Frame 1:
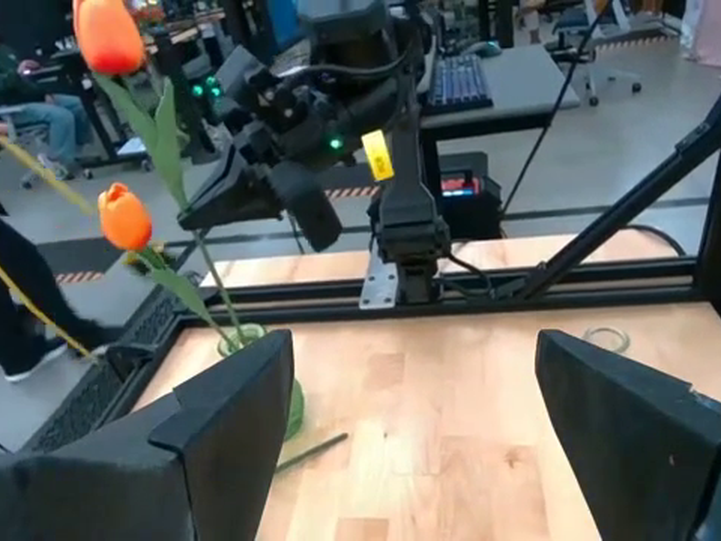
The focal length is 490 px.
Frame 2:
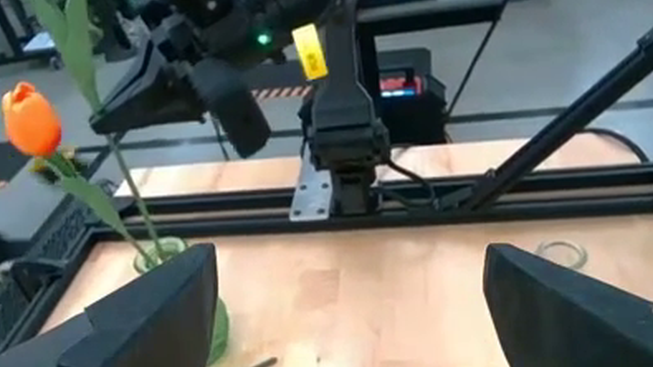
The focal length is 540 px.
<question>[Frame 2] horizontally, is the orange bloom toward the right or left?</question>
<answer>left</answer>
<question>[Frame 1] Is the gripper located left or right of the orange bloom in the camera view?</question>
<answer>right</answer>
